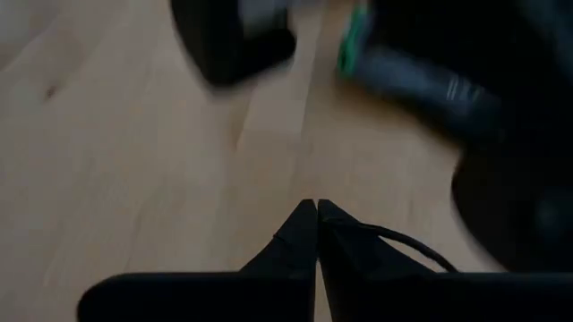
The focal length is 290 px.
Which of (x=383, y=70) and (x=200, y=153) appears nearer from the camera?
(x=200, y=153)

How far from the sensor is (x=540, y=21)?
87 mm

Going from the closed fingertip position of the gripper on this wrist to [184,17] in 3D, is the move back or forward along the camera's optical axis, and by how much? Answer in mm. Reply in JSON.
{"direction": "back", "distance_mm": 41}

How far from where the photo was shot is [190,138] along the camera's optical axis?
0.20 meters

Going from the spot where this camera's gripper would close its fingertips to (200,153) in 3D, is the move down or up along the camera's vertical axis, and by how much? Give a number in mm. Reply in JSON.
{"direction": "up", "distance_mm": 24}

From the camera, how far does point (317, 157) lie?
21.6cm

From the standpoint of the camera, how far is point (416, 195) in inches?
8.51

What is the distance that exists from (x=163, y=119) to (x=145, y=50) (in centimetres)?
7.2

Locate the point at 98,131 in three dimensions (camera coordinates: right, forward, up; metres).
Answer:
(-0.129, 0.194, 0.020)

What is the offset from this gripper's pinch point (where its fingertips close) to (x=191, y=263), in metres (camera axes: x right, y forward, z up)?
(-0.067, 0.057, -0.040)

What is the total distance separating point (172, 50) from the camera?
241mm

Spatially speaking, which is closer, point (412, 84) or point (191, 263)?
point (191, 263)

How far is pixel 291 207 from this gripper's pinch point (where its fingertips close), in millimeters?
85

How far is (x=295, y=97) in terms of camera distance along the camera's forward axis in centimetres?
24.0

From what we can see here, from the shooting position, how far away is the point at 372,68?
0.23 meters

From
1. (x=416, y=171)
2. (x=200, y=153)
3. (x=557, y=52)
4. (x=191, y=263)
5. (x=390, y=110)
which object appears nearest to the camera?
(x=557, y=52)

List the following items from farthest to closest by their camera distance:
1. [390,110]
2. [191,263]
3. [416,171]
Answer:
[390,110] → [416,171] → [191,263]

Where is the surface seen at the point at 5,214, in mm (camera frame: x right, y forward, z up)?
(-158, 161, -29)

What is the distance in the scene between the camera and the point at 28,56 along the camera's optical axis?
0.699 feet

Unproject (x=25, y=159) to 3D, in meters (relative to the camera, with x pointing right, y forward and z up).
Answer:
(-0.163, 0.177, 0.001)

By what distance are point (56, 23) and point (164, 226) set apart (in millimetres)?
199

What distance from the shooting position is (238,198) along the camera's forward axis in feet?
0.62

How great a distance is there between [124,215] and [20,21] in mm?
190

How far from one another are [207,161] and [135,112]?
0.213ft

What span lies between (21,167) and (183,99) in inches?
4.21

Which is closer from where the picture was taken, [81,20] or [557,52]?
[557,52]

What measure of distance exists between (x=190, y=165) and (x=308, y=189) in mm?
82
